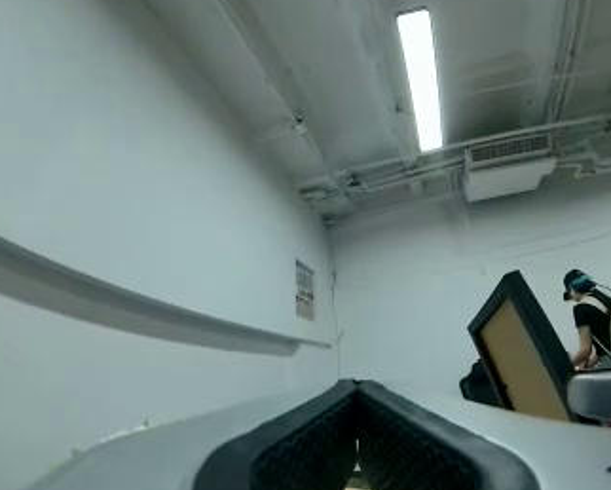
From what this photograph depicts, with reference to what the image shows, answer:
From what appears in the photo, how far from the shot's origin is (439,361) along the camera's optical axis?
8.235 feet

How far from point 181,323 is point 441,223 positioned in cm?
278.0

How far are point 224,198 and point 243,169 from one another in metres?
0.385

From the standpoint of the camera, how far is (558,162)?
2182mm

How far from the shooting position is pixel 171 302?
1.349 m

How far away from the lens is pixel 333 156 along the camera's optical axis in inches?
114.48

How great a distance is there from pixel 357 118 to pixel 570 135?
7.936 feet

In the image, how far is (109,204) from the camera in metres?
1.138

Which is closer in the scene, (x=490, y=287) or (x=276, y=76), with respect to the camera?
(x=276, y=76)

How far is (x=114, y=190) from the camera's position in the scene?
3.844 ft

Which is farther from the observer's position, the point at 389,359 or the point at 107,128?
the point at 389,359

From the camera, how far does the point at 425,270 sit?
2917 mm

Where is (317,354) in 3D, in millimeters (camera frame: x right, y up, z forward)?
(104, -1080, 2732)

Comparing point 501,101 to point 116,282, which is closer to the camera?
point 116,282

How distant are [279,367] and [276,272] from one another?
787mm

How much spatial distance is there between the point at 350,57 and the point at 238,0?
35.79 inches

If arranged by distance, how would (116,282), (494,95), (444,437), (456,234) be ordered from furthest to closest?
1. (456,234)
2. (494,95)
3. (116,282)
4. (444,437)

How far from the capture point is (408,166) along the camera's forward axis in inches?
112.74

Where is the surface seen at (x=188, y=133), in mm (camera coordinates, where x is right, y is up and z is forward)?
(-729, 673, 1671)

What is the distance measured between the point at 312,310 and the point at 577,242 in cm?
295.6

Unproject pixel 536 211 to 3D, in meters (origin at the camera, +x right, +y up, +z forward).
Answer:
(2.565, 0.375, 2.565)

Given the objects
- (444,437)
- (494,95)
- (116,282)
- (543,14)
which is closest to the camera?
(444,437)

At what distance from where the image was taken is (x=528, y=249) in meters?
2.483
